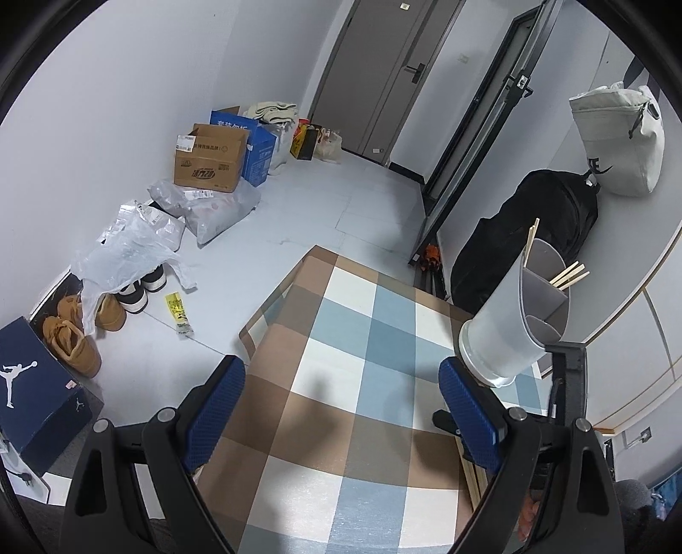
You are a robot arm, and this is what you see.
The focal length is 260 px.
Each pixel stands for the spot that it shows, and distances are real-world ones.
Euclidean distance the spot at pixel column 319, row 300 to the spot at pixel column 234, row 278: 59.5cm.
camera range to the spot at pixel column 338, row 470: 18.1cm.
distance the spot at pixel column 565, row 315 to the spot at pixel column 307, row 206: 119.2cm.
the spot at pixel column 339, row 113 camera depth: 198.9cm.
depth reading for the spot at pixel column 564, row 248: 36.8cm.
